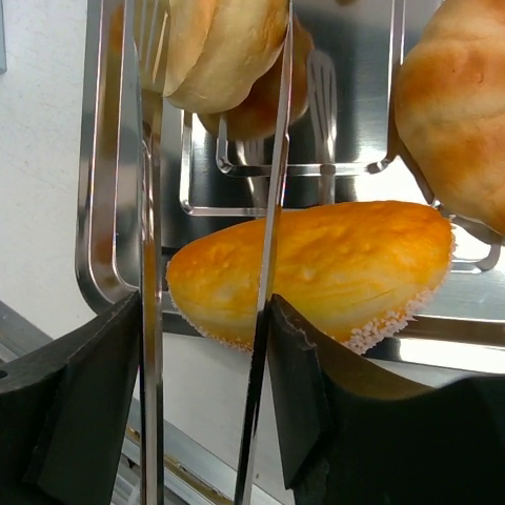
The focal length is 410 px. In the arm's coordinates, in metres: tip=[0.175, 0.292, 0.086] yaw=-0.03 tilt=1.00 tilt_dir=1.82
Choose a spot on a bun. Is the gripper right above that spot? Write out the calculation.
Bun: at (222, 43)
Where the gripper would land: (218, 303)
Gap right in the image ≈ 0.005 m
Gap up in the image ≈ 0.099 m
Image right, in the arm's axes = (cos(yaw), sin(yaw)) = (cos(-0.03), sin(-0.03)) = (1.000, -0.030)
Image up, in the arm's axes = (-sin(yaw), cos(yaw)) = (0.030, 1.000)
Move = gap right × image right + gap up × image up = 0.005 × (1.000, -0.030) + 0.099 × (0.030, 1.000) = (0.008, 0.099) m
Goal = tip + move = (0.175, 0.292) + (0.008, 0.099) = (0.183, 0.391) m
Distance to move = √(0.008² + 0.099²) = 0.099 m
Lined up (within 0.02 m)? 0.099 ≥ 0.02, so no
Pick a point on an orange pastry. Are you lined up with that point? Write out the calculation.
Orange pastry: at (338, 274)
Where the gripper would land: (218, 303)
Gap right in the image ≈ 0.046 m
Gap up in the image ≈ 0.011 m
Image right, in the arm's axes = (cos(yaw), sin(yaw)) = (cos(-0.03), sin(-0.03)) = (1.000, -0.030)
Image up, in the arm's axes = (-sin(yaw), cos(yaw)) = (0.030, 1.000)
Move = gap right × image right + gap up × image up = 0.046 × (1.000, -0.030) + 0.011 × (0.030, 1.000) = (0.046, 0.010) m
Goal = tip + move = (0.175, 0.292) + (0.046, 0.010) = (0.221, 0.302) m
Distance to move = √(0.046² + 0.010²) = 0.047 m
Lined up (within 0.02 m)? 0.047 ≥ 0.02, so no
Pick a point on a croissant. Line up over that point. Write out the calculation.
Croissant: at (480, 117)
Where the gripper would land: (218, 303)
Gap right in the image ≈ 0.093 m
Gap up in the image ≈ 0.068 m
Image right, in the arm's axes = (cos(yaw), sin(yaw)) = (cos(-0.03), sin(-0.03)) = (1.000, -0.030)
Image up, in the arm's axes = (-sin(yaw), cos(yaw)) = (0.030, 1.000)
Move = gap right × image right + gap up × image up = 0.093 × (1.000, -0.030) + 0.068 × (0.030, 1.000) = (0.095, 0.065) m
Goal = tip + move = (0.175, 0.292) + (0.095, 0.065) = (0.270, 0.357) m
Distance to move = √(0.095² + 0.065²) = 0.115 m
Lined up before moving (within 0.02 m)? 0.115 ≥ 0.02, so no
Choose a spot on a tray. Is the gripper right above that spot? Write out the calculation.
Tray: at (101, 210)
Where the gripper would land: (218, 303)
Gap right in the image ≈ -0.099 m
Gap up in the image ≈ 0.050 m
Image right, in the arm's axes = (cos(yaw), sin(yaw)) = (cos(-0.03), sin(-0.03)) = (1.000, -0.030)
Image up, in the arm's axes = (-sin(yaw), cos(yaw)) = (0.030, 1.000)
Move = gap right × image right + gap up × image up = -0.099 × (1.000, -0.030) + 0.050 × (0.030, 1.000) = (-0.098, 0.053) m
Goal = tip + move = (0.175, 0.292) + (-0.098, 0.053) = (0.077, 0.345) m
Distance to move = √((-0.098)² + 0.053²) = 0.111 m
Lined up (within 0.02 m)? 0.111 ≥ 0.02, so no
